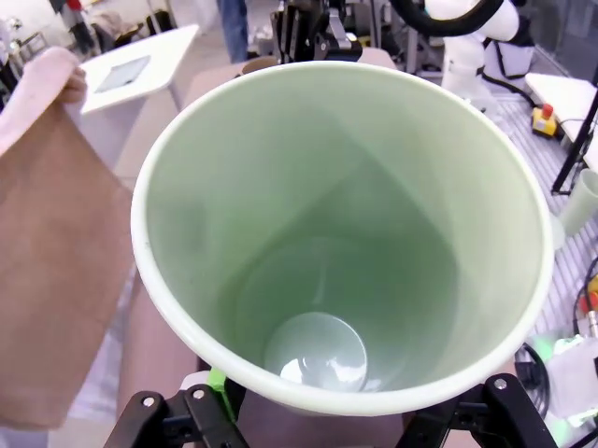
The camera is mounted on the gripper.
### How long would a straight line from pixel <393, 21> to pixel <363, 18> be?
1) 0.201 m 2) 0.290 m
2)

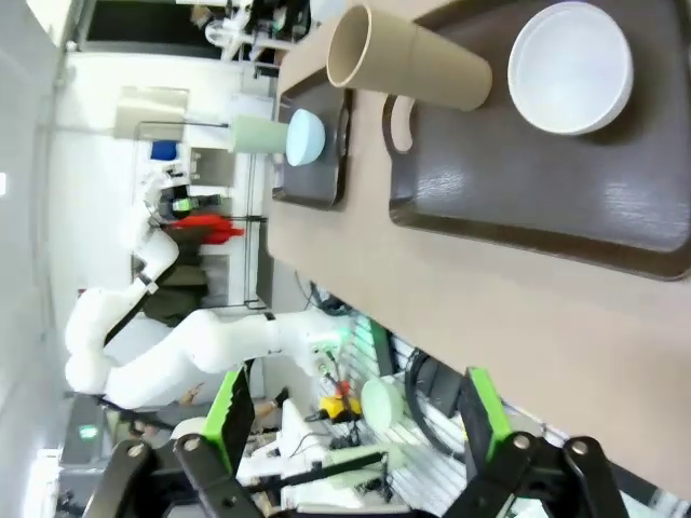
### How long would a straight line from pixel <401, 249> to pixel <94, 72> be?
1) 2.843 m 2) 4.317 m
2)

